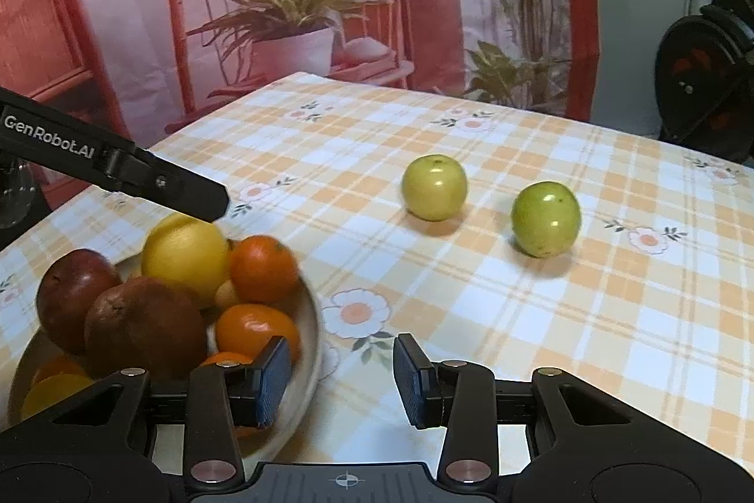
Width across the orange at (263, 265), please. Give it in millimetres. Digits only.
37

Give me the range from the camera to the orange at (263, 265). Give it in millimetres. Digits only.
218

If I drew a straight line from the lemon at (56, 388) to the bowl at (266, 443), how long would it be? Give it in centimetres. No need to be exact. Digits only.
10

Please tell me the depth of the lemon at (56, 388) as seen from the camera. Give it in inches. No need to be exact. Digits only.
6

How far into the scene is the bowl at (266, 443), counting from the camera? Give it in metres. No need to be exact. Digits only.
0.18

